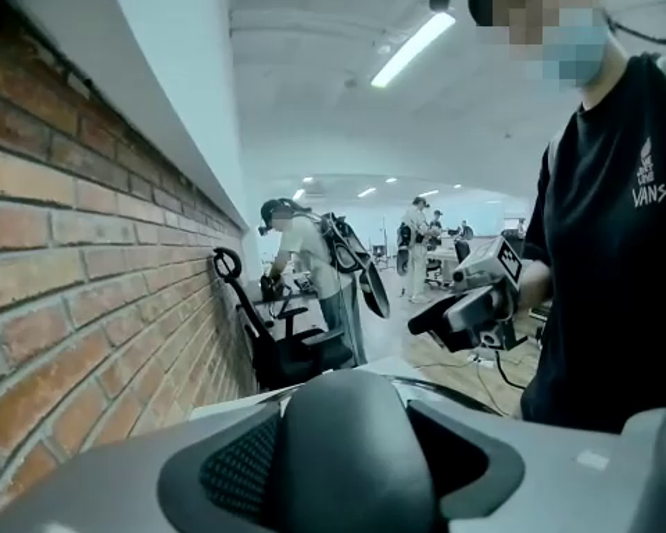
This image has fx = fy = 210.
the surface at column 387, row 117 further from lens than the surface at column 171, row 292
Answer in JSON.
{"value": true}
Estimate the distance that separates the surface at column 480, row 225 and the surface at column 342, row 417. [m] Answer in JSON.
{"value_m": 5.70}
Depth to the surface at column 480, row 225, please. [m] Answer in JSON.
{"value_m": 4.42}
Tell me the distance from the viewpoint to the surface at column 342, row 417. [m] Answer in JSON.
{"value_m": 0.09}
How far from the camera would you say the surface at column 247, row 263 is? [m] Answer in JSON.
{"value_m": 2.67}
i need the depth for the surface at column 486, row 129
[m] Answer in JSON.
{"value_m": 2.97}
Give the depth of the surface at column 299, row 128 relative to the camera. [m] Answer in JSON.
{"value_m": 2.70}
